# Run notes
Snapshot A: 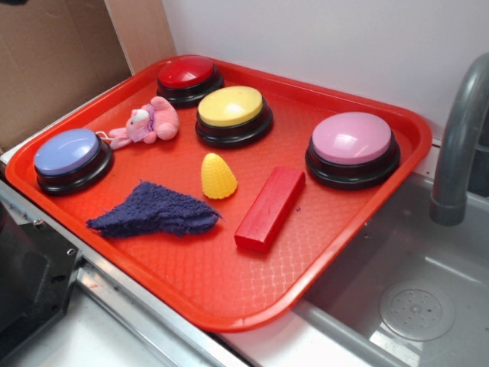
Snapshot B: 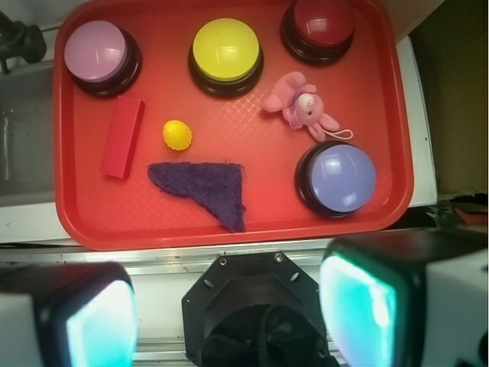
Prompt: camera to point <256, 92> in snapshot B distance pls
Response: 12.0 inches

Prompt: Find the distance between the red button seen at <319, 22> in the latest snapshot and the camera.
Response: 10.8 inches

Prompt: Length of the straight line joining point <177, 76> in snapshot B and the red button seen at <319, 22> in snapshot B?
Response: 6.9 inches

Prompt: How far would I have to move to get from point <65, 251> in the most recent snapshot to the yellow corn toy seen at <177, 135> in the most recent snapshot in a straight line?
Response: 7.9 inches

